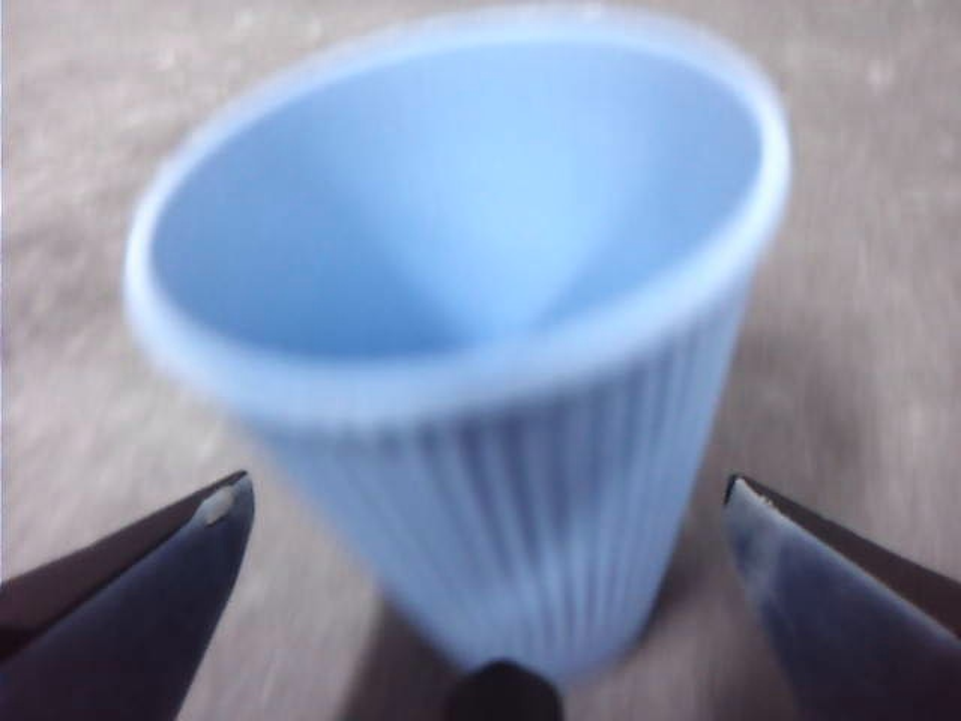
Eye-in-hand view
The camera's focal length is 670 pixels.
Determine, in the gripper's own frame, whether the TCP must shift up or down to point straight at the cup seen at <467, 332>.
up

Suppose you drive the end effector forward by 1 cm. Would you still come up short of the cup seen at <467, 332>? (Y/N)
Y

